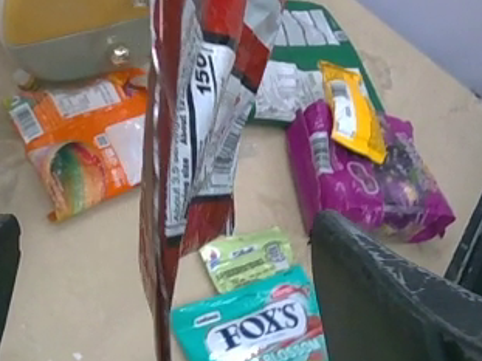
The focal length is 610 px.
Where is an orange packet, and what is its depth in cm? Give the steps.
Pixel: (81, 132)
Opposite edges: (73, 85), (117, 196)
Apparent size = √((117 - 73)² + (196 - 85)²) = 119 px
Actual size ≈ 11.3 cm
Depth = focal length · actual size / apparent size = 610 · 11.3 / 119 = 57.9 cm
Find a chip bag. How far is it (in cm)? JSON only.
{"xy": [253, 343], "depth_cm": 49.5}
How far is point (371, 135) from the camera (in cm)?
61.5
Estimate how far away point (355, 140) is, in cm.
60.3
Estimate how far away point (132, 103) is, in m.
0.583
